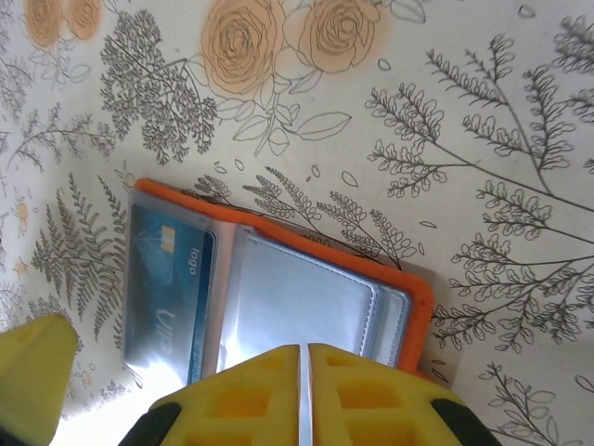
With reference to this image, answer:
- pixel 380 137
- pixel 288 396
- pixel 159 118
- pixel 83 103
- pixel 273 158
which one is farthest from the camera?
pixel 83 103

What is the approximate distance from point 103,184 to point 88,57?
0.217 feet

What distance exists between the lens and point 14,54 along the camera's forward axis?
225 millimetres

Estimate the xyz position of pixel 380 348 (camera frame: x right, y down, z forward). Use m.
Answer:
(0.025, 0.039, 0.113)

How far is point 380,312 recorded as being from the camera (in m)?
0.111

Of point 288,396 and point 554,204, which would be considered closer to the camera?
point 288,396

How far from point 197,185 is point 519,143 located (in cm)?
12.2

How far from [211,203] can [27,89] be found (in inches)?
6.50

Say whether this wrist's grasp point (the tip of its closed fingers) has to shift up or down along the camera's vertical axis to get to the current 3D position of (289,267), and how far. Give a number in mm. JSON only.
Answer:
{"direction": "up", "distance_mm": 20}

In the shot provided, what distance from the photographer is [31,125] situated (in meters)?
0.227

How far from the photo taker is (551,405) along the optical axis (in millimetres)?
100

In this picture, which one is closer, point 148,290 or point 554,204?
point 554,204

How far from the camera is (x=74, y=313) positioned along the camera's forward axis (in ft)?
0.760

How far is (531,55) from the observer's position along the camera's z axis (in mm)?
92

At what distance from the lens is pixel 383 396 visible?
0.071m

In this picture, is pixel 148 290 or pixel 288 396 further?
pixel 148 290

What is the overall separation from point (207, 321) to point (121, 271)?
3.05 inches

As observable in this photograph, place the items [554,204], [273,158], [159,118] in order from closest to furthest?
[554,204] → [273,158] → [159,118]

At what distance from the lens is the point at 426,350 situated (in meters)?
0.117

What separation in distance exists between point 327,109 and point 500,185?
5.9 cm

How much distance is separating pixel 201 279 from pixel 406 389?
102 mm

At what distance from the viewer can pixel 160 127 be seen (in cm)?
16.6

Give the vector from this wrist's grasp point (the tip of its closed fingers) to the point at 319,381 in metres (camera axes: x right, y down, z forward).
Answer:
(0.003, -0.005, -0.023)

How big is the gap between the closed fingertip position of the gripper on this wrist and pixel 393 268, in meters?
0.044

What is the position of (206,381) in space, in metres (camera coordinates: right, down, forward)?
(-0.018, 0.031, 0.071)

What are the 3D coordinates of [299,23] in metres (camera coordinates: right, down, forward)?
(0.000, -0.068, 0.124)

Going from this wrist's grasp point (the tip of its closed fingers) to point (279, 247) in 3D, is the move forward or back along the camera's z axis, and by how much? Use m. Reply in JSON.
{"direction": "forward", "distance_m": 0.036}
